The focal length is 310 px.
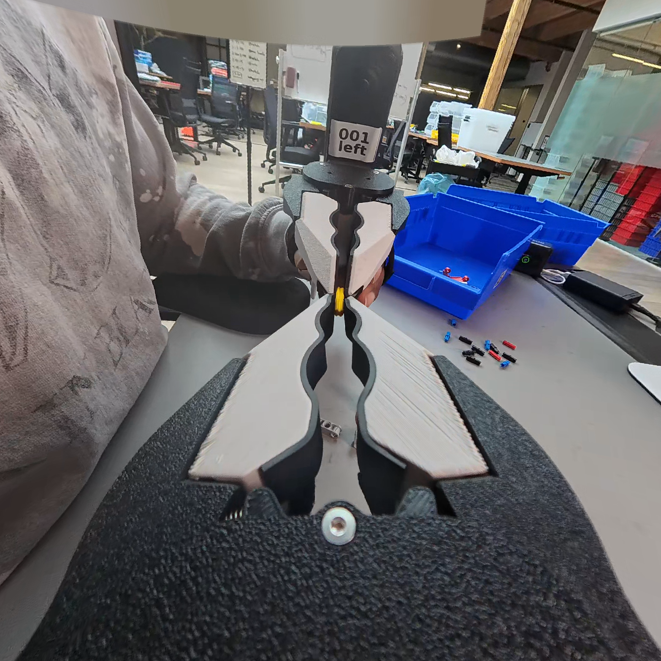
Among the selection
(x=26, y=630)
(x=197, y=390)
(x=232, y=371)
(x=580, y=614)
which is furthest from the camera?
(x=197, y=390)

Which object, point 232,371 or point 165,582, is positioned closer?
point 165,582

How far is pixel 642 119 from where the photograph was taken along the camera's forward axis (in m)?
3.738

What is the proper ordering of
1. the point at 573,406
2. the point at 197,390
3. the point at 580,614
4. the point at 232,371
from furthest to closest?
the point at 573,406
the point at 197,390
the point at 232,371
the point at 580,614

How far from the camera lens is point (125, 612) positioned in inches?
1.72

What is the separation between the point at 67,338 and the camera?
17.4cm

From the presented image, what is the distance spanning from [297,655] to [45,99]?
258 mm

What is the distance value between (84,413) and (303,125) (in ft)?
9.752

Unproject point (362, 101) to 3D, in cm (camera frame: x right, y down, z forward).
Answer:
(2.3, -16.0, 21.1)

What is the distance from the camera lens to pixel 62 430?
0.560 feet

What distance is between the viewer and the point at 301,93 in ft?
6.828

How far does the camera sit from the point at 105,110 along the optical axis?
230 mm

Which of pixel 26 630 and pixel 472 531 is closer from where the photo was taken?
pixel 472 531

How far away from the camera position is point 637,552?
197mm

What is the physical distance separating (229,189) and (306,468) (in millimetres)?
3801

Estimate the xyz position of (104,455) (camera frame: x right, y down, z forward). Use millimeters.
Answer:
(-148, 82, 209)

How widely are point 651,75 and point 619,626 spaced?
632.8 centimetres

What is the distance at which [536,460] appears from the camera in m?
0.065

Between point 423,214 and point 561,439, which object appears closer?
point 561,439

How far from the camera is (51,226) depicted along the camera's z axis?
0.560 feet

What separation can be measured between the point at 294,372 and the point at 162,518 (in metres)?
0.044

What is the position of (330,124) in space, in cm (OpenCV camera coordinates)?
(0.1, -15.6, 23.0)

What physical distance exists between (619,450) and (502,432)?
30.3cm
